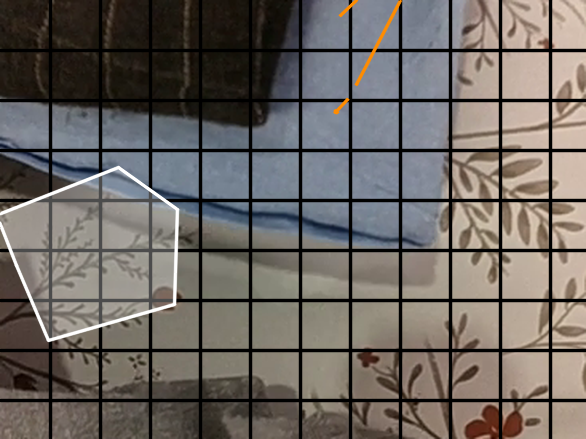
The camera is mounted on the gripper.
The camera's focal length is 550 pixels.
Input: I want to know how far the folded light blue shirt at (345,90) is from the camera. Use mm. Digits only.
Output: 94
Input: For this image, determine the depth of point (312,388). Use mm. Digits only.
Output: 112
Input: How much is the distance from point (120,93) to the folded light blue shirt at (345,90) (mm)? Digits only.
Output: 38
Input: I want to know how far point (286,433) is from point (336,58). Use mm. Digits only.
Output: 68
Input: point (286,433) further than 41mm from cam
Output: yes
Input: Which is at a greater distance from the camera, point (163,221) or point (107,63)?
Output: point (163,221)
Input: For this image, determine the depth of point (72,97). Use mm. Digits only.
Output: 80
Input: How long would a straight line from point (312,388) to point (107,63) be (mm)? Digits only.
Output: 77
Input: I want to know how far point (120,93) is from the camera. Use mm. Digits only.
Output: 78
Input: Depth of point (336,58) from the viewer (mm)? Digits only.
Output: 95
